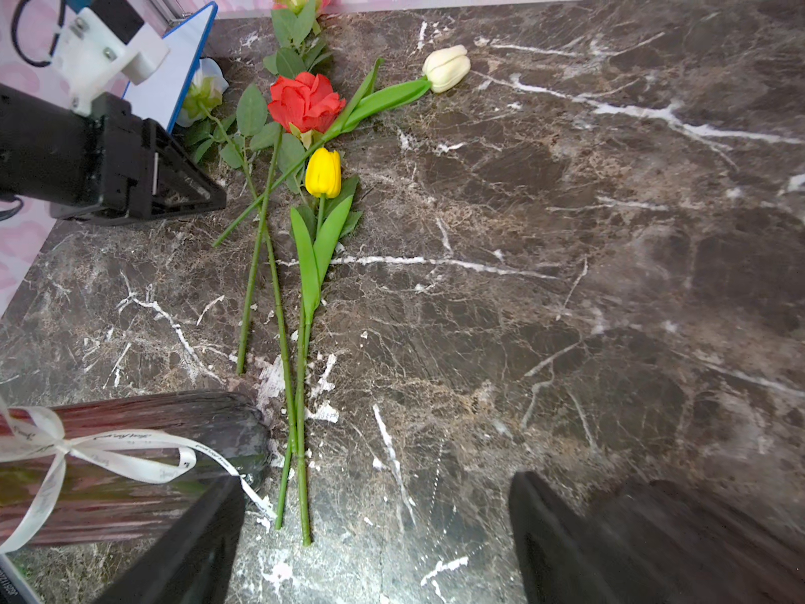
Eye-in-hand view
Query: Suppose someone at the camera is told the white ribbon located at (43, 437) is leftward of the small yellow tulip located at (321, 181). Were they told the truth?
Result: yes
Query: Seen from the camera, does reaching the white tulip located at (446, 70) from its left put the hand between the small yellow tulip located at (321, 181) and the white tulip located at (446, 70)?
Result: yes
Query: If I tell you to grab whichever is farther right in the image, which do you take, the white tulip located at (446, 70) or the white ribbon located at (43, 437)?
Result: the white tulip
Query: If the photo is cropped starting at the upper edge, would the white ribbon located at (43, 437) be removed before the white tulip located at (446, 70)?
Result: no
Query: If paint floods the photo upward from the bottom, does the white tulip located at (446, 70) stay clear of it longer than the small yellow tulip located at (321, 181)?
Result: yes
